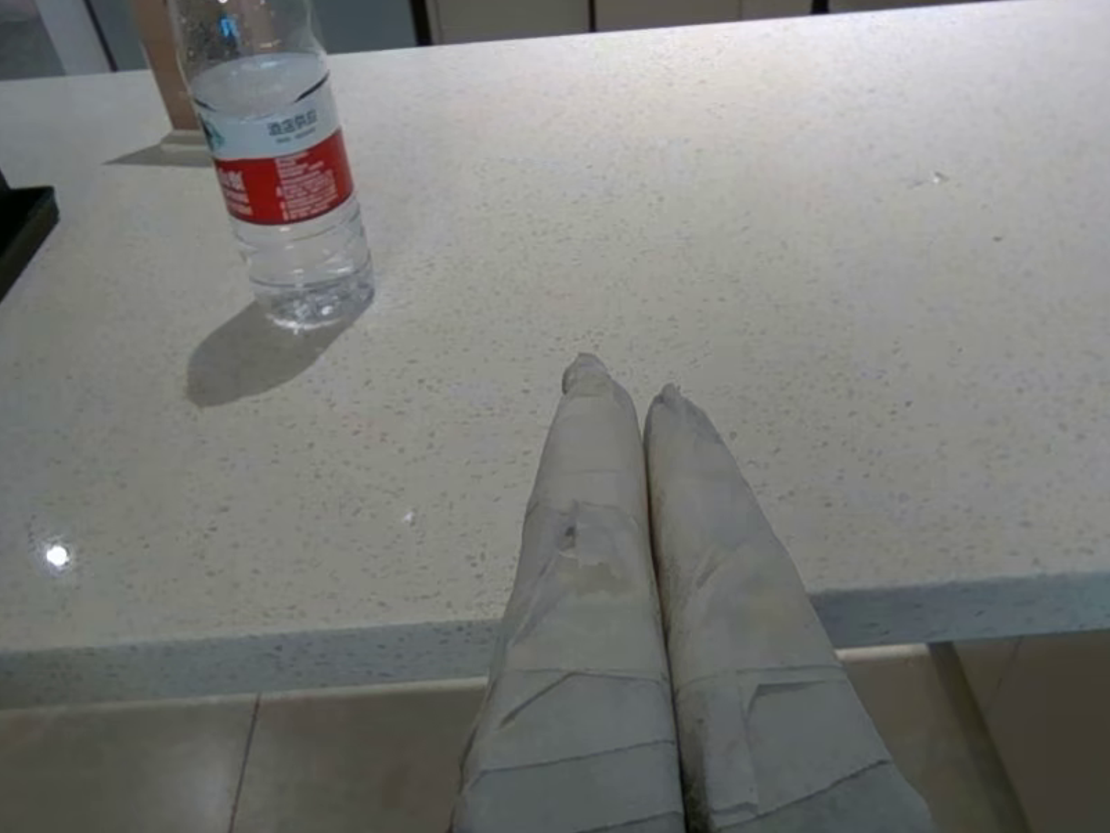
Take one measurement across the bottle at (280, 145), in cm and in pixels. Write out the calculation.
Actual size ≈ 5.9 cm
Opposite edges: (215, 161), (340, 131)
Size in pixels = sqrt((340 - 215)^2 + (161 - 131)^2) = 129 px
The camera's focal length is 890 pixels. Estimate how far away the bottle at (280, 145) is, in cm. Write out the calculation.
Distance from the camera = focal length * actual size / size in pixels = 890 * 5.9 / 129 = 40.7 cm
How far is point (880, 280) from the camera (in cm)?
46.5
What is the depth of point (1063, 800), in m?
0.985
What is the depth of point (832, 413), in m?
0.397
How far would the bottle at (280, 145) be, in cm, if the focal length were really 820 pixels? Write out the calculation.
Distance from the camera = focal length * actual size / size in pixels = 820 * 5.9 / 129 = 37.5 cm
